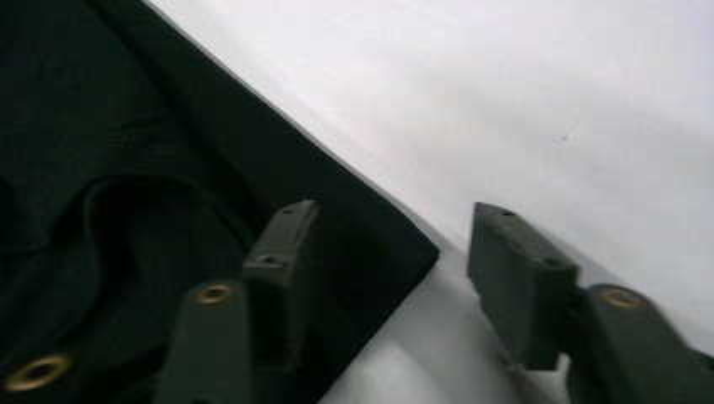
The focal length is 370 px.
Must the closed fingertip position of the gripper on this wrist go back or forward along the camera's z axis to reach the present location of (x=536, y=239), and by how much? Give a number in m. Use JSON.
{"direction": "back", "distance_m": 0.039}

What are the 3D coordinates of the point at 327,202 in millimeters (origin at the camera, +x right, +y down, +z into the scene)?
(-9, 0, 111)

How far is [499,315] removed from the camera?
0.260 ft

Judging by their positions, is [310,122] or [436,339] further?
[310,122]

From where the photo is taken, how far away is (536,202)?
11.3cm

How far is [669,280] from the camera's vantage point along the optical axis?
9.5cm

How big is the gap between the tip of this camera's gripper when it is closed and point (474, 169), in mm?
37

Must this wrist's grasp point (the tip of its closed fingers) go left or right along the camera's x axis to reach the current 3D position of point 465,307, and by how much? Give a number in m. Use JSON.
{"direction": "right", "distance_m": 0.023}

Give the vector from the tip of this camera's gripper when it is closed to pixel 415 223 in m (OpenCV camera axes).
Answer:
(0.011, 0.000, 0.009)

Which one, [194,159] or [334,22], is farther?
[334,22]

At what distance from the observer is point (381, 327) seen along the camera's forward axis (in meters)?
0.100

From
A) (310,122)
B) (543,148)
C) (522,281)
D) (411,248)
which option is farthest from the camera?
(310,122)

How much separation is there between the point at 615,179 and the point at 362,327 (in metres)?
0.087

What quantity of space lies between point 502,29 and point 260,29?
11.2 cm

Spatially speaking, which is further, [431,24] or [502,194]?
[431,24]

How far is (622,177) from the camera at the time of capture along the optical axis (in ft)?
0.356

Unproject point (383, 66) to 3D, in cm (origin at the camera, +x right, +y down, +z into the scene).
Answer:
(1.1, -5.6, 15.0)

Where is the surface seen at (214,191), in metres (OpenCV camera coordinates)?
(-0.046, -0.003, 0.118)

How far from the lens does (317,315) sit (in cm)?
9.6

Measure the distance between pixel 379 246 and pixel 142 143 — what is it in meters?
0.089

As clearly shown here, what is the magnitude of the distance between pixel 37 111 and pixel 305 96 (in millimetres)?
128

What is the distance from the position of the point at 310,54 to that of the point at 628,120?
12.4cm

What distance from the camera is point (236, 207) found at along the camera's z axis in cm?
11.6

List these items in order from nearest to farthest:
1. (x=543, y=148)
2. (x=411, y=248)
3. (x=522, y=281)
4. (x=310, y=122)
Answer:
(x=522, y=281) → (x=411, y=248) → (x=543, y=148) → (x=310, y=122)

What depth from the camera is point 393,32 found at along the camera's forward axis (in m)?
0.155

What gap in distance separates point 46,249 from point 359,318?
0.437ft

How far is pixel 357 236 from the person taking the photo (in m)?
0.101
